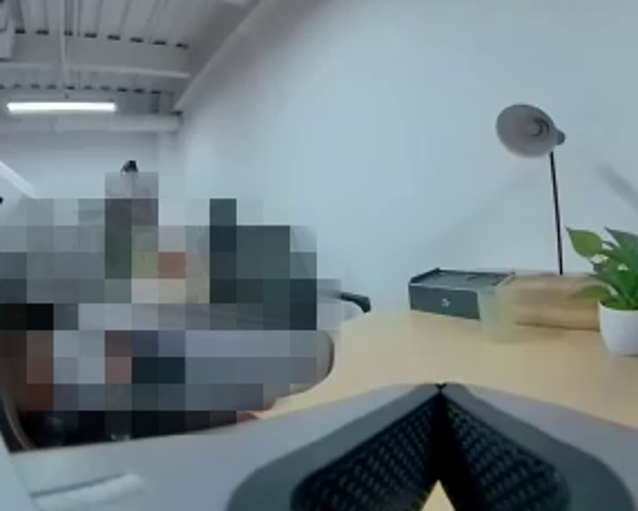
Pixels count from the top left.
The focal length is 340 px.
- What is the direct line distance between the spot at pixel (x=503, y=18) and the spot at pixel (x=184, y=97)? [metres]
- Approximately 3.509 metres.
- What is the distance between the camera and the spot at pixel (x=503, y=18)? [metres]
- Approximately 0.853 metres.
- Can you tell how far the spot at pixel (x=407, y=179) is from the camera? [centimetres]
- Approximately 131.0 centimetres.
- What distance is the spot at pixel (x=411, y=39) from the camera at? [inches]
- Approximately 46.4 inches.
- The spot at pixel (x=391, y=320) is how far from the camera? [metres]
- Approximately 0.769 metres.
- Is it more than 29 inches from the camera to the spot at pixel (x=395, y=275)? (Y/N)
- Y.
